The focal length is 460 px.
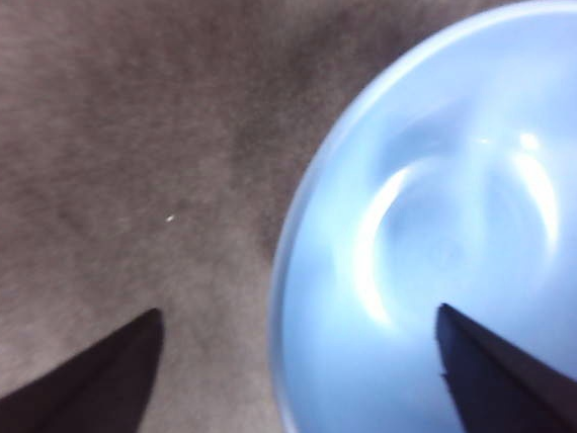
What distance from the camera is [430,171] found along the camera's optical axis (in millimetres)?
140

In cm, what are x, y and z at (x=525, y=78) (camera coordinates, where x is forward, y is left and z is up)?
(11.5, -6.0, 3.5)

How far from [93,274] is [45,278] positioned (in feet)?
0.044

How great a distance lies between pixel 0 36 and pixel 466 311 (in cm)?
16.2

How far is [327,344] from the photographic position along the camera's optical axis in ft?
0.410

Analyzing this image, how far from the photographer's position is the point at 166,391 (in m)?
0.149

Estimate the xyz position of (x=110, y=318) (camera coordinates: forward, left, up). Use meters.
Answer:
(0.143, 0.054, -0.031)

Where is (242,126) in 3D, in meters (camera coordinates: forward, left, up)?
(0.142, 0.014, 0.028)

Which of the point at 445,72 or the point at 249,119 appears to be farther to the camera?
the point at 249,119

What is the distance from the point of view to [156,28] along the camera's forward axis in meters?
0.135

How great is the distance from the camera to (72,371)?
9.0cm

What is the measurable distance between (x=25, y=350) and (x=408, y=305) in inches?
4.61

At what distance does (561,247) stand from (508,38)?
0.080 meters

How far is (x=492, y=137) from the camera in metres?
0.135

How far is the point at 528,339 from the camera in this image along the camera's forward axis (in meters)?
0.151

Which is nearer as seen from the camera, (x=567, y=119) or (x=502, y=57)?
(x=502, y=57)

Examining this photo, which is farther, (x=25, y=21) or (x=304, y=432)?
(x=25, y=21)

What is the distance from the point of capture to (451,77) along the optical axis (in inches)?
4.19

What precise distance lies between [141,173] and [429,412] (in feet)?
0.373

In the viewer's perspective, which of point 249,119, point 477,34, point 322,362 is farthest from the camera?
point 249,119

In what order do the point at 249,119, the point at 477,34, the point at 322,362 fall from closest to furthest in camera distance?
1. the point at 477,34
2. the point at 322,362
3. the point at 249,119

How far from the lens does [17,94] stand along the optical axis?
13.2 cm
